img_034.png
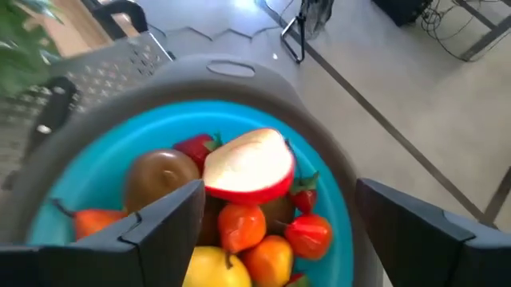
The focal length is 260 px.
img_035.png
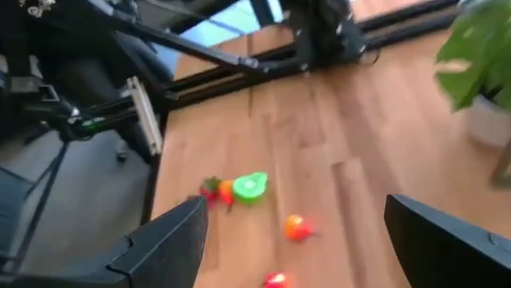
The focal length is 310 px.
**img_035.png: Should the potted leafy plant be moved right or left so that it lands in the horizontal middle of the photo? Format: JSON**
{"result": "left"}

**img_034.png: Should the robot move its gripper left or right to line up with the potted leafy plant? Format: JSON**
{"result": "left"}

